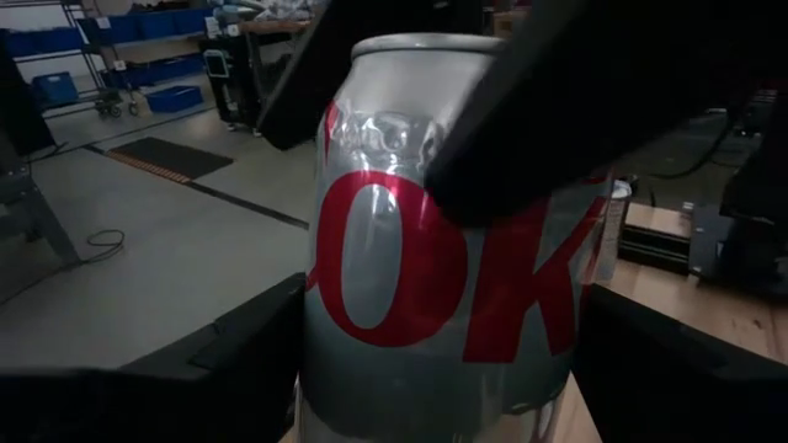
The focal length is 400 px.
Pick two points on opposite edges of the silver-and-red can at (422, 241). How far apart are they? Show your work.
Real span ≈ 5.6 cm
Opposite edges: (310, 233), (595, 254)
Apparent span = √((595 − 310)² + (254 − 233)²) = 286 px
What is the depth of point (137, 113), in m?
4.718
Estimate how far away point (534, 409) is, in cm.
7.8
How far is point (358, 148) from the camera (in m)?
0.072
